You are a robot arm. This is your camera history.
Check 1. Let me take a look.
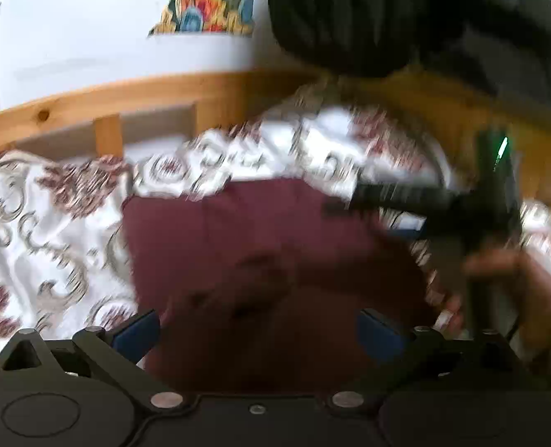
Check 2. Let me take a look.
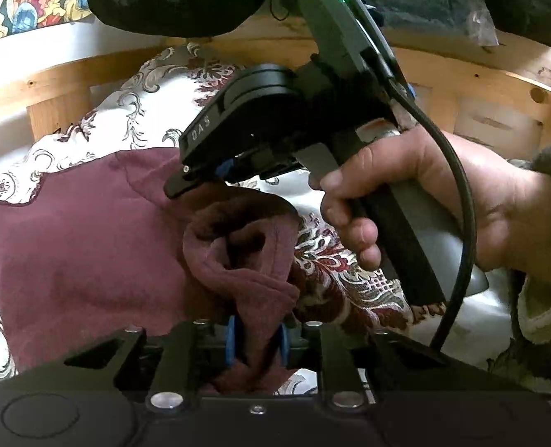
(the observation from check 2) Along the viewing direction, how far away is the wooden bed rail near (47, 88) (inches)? 14.3
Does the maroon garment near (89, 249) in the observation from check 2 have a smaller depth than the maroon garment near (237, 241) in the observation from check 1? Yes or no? yes
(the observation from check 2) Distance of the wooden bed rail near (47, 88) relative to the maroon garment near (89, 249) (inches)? 14.5
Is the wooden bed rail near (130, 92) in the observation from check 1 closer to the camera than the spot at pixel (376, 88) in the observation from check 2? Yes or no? no
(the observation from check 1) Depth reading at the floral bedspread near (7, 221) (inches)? 11.9
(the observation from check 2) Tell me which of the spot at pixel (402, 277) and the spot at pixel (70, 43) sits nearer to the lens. spot at pixel (402, 277)
